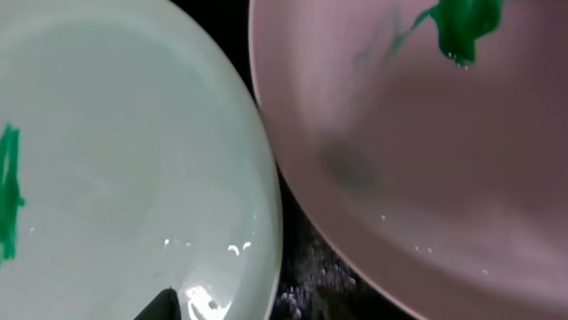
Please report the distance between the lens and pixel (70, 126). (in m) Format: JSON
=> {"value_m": 0.157}
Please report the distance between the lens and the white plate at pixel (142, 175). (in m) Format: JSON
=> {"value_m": 0.152}
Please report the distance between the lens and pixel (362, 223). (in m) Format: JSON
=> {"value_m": 0.131}
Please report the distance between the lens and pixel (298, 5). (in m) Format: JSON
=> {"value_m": 0.125}
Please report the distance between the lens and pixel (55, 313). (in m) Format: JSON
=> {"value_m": 0.160}
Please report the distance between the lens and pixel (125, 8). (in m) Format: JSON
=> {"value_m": 0.139}
